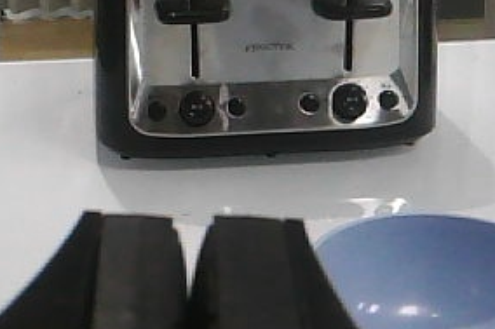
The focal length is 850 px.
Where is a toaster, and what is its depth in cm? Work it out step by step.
Position in the image: (265, 25)
Edges: (94, 31), (434, 19)
Size in the image = √((434 - 94)² + (31 - 19)²) = 340 px
Physical size ≈ 24.9 cm
Depth = focal length · physical size / size in the image = 850 · 24.9 / 340 = 62.2 cm
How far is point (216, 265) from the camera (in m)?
0.101
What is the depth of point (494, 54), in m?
0.893
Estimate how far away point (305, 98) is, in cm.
63.7
